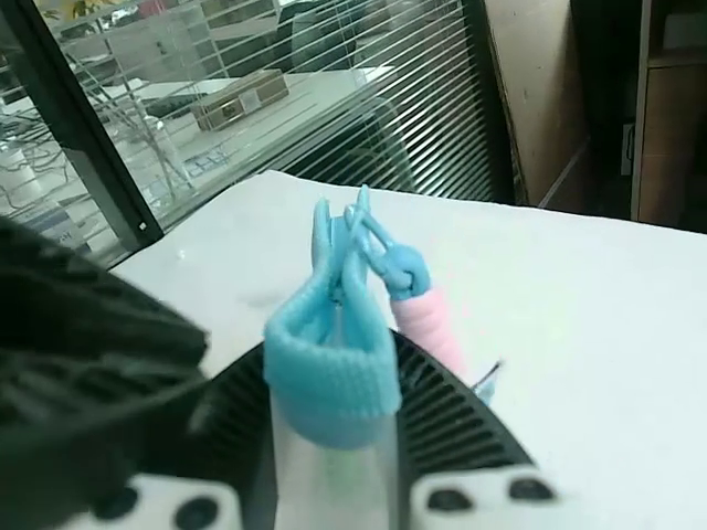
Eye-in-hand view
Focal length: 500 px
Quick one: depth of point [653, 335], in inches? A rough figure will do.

10 in

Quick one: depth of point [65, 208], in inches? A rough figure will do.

24 in

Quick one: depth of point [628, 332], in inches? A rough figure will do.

10 in

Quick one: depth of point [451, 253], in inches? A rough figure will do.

13 in

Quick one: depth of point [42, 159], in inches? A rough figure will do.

23 in

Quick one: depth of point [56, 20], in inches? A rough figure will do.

23 in

